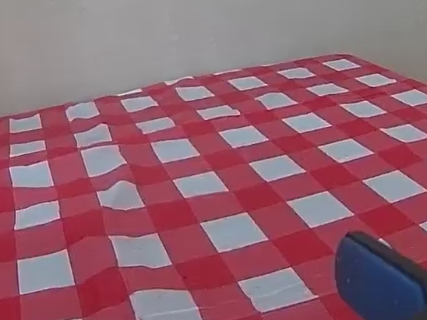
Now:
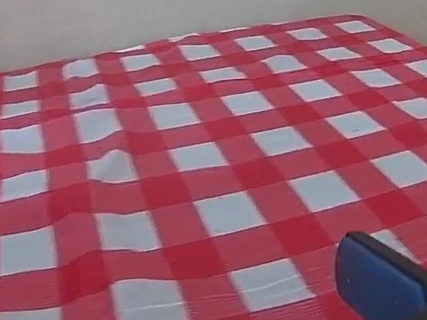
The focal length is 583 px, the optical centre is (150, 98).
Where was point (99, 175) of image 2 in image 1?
[109, 203]
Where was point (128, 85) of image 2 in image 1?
[129, 124]
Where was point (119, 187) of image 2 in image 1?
[129, 213]
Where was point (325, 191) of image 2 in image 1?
[321, 209]
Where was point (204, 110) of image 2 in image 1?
[203, 143]
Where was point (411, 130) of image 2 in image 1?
[399, 153]
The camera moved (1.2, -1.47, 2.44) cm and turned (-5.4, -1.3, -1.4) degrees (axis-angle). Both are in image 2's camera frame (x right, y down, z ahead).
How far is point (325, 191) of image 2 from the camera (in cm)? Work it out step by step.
Same point in image 1: (321, 209)
Lens distortion: too large to triangulate
Depth ≈ 31.2 cm
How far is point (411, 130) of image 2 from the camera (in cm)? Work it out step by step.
Same point in image 1: (399, 153)
Lens distortion: too large to triangulate
Depth ≈ 36.0 cm
